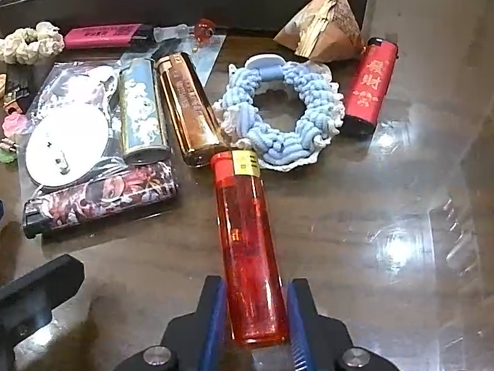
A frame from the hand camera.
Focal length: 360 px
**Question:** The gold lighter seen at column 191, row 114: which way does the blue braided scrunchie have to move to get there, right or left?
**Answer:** left

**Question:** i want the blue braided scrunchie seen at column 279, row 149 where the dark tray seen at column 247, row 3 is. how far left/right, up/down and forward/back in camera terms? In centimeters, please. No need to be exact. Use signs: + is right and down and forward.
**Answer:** (-2, -10, 5)

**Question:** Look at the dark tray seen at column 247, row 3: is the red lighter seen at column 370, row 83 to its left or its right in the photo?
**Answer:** right

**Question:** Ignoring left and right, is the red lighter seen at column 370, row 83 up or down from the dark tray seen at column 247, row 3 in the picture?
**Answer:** down

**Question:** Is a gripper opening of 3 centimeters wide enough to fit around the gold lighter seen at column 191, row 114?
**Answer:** yes

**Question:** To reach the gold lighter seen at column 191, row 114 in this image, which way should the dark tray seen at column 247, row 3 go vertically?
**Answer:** down

